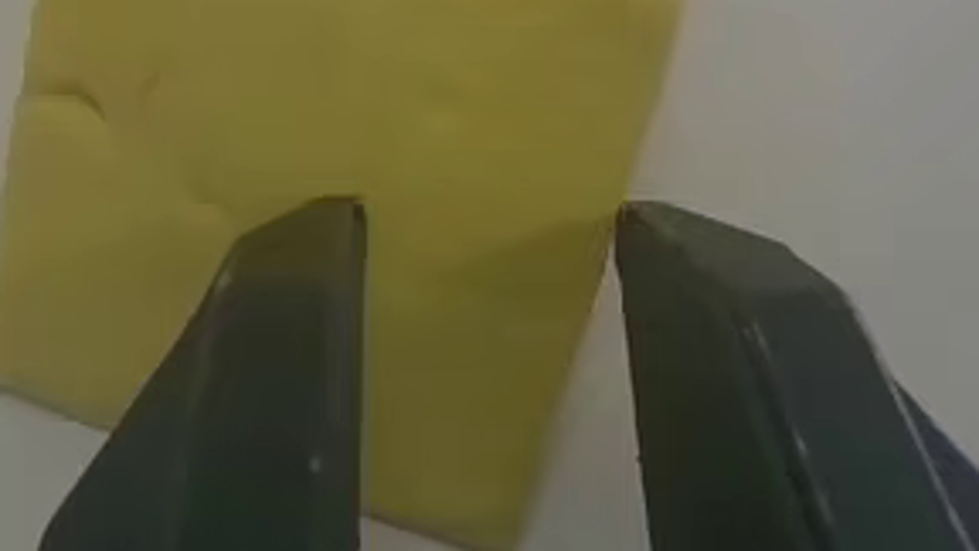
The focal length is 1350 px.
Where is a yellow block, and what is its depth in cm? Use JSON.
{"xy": [280, 22], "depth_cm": 9.9}
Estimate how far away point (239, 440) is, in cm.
6.8
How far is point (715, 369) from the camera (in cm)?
7.4
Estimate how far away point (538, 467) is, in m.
0.105
